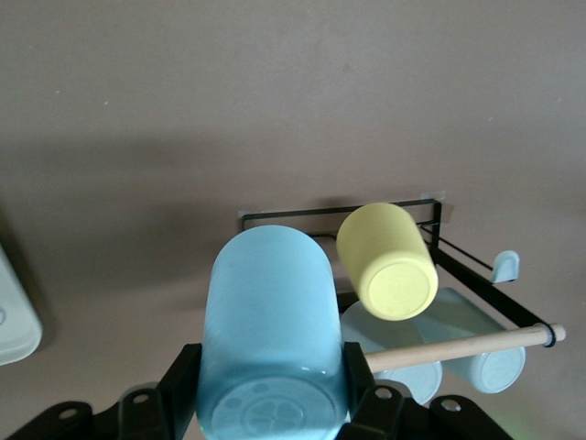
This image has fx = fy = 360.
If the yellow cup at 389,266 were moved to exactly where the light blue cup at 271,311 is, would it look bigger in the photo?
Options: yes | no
yes
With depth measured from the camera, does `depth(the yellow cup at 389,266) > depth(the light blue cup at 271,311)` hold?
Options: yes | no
yes
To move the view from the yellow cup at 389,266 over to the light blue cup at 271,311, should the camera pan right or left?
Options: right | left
left
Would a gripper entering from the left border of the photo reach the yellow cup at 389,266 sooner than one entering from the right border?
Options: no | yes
no
